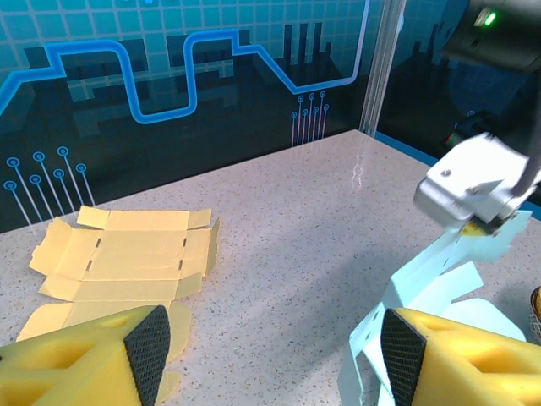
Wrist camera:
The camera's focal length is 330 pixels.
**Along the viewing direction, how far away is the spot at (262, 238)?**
591mm

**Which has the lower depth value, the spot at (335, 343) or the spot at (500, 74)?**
the spot at (335, 343)

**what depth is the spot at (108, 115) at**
590mm

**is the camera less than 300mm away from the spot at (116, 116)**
no

